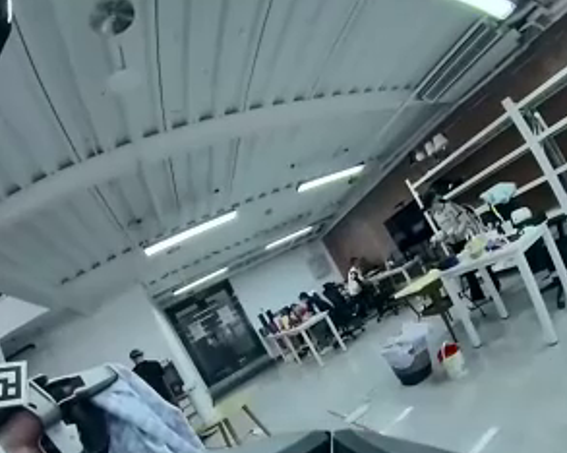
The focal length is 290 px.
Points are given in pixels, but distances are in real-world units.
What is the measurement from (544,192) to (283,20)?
142.26 inches

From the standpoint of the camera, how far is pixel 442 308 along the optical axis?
2.619 meters

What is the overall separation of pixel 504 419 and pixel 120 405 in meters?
1.820

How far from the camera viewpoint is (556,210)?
283.8 cm

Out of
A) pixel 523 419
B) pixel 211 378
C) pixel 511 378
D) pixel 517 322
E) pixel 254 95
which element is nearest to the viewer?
pixel 523 419

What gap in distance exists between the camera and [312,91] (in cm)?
315.0

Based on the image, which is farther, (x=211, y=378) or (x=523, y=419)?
(x=211, y=378)

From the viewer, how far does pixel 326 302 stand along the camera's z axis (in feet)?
16.784

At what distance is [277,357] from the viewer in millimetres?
5098

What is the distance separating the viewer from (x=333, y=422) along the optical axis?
2267 mm

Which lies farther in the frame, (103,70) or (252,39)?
(252,39)

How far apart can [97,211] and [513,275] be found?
5.230 metres

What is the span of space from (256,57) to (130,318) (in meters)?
4.245

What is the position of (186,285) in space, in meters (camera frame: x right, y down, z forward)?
(-1.729, 0.997, 5.084)

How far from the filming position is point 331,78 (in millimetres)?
3045

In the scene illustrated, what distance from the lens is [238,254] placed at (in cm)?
535.6

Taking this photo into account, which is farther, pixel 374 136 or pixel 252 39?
pixel 374 136

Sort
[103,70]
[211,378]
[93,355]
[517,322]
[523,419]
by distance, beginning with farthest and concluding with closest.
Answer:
[211,378], [93,355], [517,322], [103,70], [523,419]

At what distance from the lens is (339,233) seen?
598.7 cm

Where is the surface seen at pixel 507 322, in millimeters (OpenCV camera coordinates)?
(2114, 834, 2161)

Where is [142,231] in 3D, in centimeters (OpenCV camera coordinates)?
(-195.9, 2.0, 400.5)

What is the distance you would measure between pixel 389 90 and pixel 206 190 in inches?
109.59

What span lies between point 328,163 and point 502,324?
3756mm
